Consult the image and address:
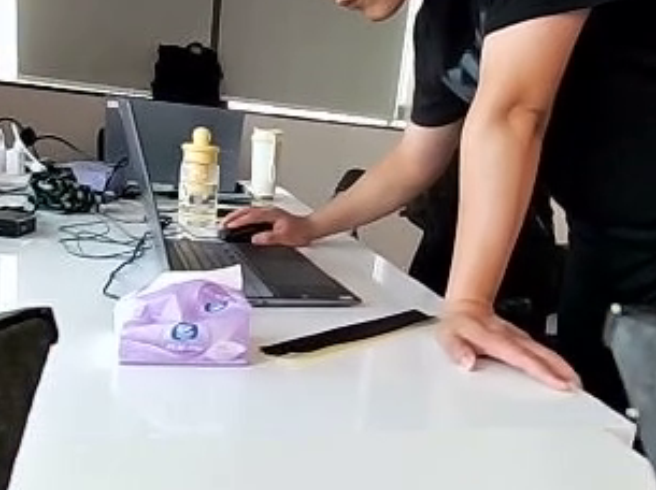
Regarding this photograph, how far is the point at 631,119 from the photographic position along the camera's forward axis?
77.4 centimetres

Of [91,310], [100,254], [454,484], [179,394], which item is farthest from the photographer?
[100,254]

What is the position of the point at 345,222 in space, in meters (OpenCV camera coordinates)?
(0.031, -0.039, 1.175)

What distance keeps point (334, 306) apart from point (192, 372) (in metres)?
0.28

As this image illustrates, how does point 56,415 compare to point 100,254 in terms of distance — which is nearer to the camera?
point 56,415

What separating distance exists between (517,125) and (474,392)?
30.2 cm

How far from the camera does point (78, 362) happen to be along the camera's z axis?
1.958 feet

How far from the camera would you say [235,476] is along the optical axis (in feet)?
1.43

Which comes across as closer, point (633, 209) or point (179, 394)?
point (179, 394)

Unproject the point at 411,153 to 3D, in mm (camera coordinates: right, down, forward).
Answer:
(142, -153, 1108)

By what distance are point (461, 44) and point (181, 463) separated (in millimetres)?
674

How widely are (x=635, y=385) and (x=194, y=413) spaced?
1.559ft

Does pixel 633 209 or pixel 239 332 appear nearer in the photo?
pixel 239 332

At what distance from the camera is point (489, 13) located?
753mm

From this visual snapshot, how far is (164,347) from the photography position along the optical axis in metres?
0.60

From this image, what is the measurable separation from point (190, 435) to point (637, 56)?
2.092ft

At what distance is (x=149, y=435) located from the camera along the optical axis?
1.576 feet

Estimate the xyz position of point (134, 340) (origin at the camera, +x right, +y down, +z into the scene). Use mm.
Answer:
(-176, 88, 596)

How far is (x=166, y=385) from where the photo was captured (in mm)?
568

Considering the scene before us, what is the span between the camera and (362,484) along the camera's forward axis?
0.44 metres

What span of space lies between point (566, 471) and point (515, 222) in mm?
320

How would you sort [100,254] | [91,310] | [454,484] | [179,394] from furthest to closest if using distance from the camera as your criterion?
[100,254] > [91,310] > [179,394] > [454,484]

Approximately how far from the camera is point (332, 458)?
18.42 inches
